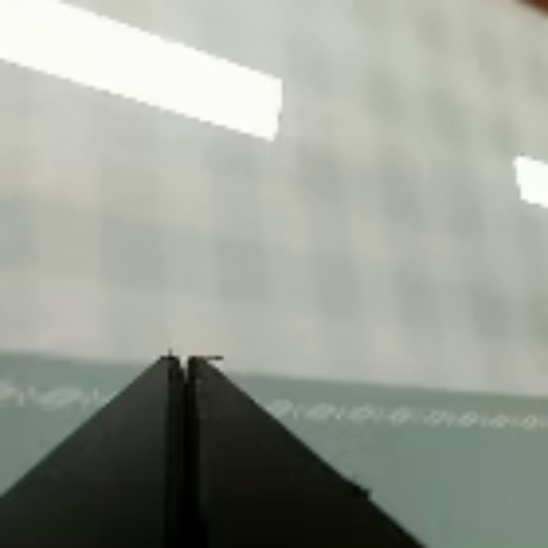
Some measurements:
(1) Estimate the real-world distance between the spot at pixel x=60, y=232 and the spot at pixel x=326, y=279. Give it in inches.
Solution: 7.4 inches
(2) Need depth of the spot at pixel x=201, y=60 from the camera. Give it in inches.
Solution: 22.7 inches
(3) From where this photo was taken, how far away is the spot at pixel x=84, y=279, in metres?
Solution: 0.469 metres
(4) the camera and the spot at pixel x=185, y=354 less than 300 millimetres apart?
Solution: no
